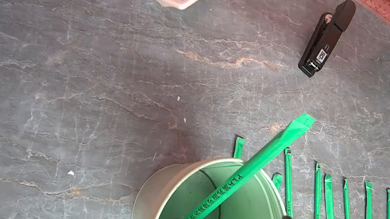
At full length, the black stapler at column 327, row 40 measures close to 151 mm.
